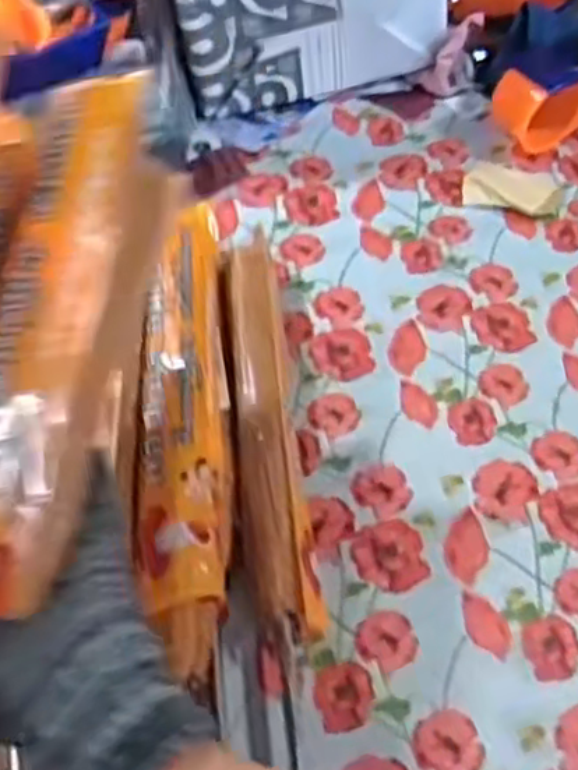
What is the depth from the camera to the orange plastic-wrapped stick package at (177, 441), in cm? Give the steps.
Opposite edges: (186, 205), (183, 679)
Real size across the view ≈ 31.5 cm
Apparent size = √((186 − 183)² + (679 − 205)²) = 474 px
Focal length ≈ 930 px
Distance = focal length × real size / apparent size = 930 × 31.5 / 474 = 61.8 cm
